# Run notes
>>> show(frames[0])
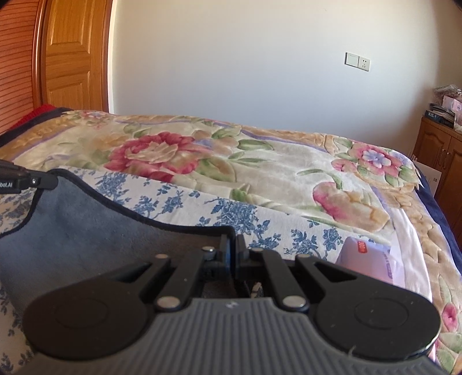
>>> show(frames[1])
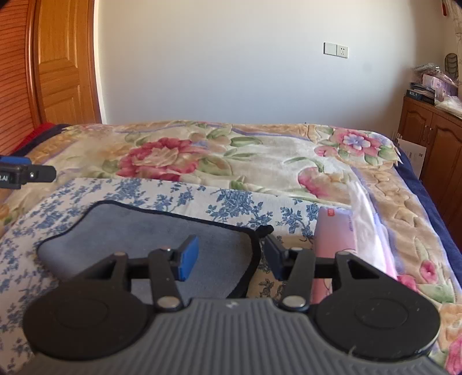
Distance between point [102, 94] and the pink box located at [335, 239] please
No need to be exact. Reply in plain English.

It's about 207 centimeters.

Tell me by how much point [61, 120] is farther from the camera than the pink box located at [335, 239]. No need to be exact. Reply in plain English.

The gap is 98 centimeters.

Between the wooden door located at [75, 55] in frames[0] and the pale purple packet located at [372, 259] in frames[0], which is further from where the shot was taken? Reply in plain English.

The wooden door, I'd say.

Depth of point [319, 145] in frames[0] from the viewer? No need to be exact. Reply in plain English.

About 59 centimeters.

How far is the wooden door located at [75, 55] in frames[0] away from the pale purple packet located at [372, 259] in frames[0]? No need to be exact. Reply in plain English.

I get 189 centimeters.

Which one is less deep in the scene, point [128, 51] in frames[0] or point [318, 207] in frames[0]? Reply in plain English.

Pretty sure it's point [318, 207] in frames[0].

